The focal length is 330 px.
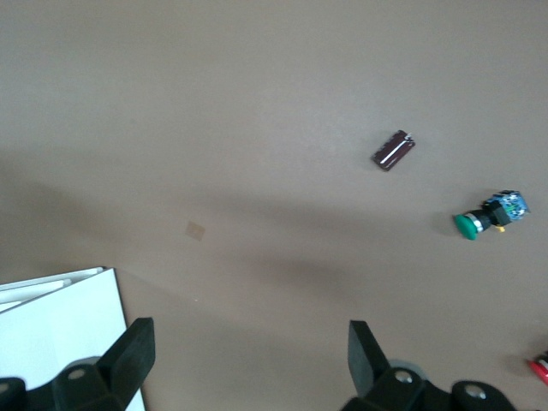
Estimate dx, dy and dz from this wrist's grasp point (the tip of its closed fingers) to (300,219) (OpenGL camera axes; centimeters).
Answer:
(4.8, 4.1, -33.1)

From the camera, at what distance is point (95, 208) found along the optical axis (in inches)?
21.87

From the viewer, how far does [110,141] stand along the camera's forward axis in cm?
53.6

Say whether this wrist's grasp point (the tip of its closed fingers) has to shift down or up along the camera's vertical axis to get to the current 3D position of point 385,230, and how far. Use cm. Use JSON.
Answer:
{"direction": "up", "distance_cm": 2.5}

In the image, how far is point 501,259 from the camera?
1.485ft

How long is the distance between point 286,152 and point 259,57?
0.467 feet

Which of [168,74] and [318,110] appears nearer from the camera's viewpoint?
[318,110]

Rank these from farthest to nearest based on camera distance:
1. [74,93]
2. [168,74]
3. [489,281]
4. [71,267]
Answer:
1. [71,267]
2. [74,93]
3. [168,74]
4. [489,281]

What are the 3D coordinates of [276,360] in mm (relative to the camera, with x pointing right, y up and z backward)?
(1, -247, -532)

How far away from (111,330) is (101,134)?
31.7 centimetres

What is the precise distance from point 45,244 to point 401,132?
61.5cm

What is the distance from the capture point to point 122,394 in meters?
0.120

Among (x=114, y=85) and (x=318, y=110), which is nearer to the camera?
(x=318, y=110)

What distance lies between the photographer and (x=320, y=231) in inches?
19.37

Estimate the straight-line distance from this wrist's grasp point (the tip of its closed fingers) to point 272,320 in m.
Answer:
0.380

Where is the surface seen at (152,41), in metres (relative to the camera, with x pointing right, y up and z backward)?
(-0.189, 0.253, -0.502)

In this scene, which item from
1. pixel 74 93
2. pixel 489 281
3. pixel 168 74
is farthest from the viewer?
pixel 74 93

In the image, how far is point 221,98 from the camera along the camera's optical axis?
0.494 m

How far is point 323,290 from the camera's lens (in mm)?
503

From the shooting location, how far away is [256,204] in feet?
1.654

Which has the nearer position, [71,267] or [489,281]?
[489,281]

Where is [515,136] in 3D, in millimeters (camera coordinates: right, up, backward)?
(315, 92, -431)

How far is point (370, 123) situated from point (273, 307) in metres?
0.312

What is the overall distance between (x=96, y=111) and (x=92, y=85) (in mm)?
42

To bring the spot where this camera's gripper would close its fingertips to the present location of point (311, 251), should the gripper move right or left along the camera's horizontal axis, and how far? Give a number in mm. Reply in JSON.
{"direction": "right", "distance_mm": 63}

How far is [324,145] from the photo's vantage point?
475mm

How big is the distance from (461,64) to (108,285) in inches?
24.28
